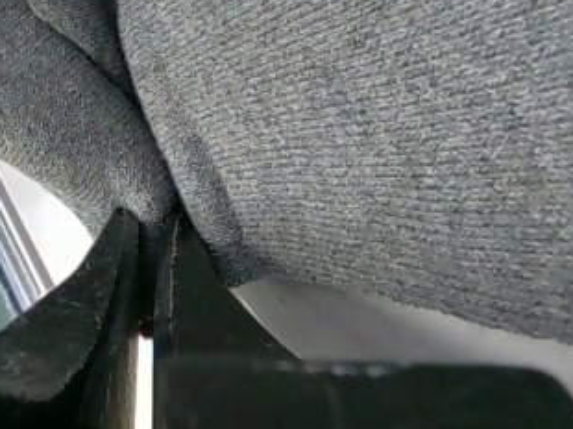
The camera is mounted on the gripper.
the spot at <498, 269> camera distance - 7.4 centimetres
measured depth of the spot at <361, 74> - 7.9 centimetres
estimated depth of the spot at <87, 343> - 7.9 centimetres
